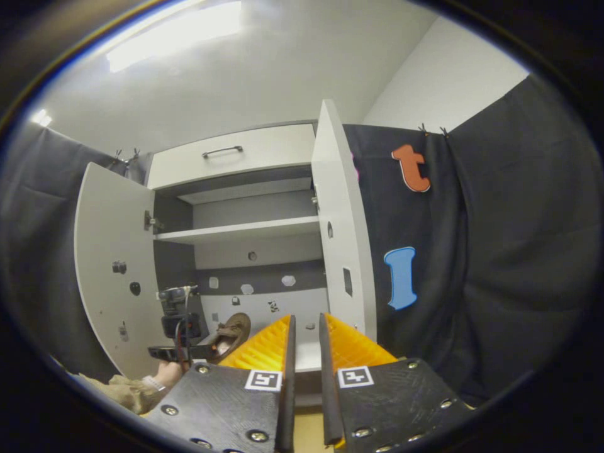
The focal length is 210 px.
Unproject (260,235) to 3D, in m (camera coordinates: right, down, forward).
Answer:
(-0.138, 0.034, 0.669)

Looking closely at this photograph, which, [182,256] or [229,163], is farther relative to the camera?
[182,256]

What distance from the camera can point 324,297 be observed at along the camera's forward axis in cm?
72.3

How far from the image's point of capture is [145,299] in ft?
1.25

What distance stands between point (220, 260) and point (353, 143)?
82.8 cm

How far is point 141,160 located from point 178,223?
67.7 cm

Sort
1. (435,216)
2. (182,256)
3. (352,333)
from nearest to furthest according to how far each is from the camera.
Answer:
(352,333) → (182,256) → (435,216)

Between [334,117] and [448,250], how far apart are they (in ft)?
2.85

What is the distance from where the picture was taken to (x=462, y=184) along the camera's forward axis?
2.677 feet

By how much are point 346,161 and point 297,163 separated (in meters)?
0.31

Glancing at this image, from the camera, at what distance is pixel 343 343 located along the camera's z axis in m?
0.10

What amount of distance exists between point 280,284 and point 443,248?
0.74 meters

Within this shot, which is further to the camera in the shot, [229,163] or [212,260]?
[212,260]

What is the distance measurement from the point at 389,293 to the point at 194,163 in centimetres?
88.1

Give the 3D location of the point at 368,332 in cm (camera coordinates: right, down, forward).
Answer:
(7.6, 13.7, 19.4)

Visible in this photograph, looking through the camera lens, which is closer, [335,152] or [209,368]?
[209,368]

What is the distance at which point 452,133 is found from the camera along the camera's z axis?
838mm

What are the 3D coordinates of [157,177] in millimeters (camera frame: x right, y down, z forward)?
(-441, -174, 491)

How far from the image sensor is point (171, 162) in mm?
504

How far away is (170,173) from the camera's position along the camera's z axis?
497 millimetres

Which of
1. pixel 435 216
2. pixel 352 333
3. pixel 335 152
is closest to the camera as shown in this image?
pixel 352 333

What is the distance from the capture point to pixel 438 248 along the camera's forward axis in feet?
2.54

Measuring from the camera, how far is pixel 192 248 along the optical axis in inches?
28.07
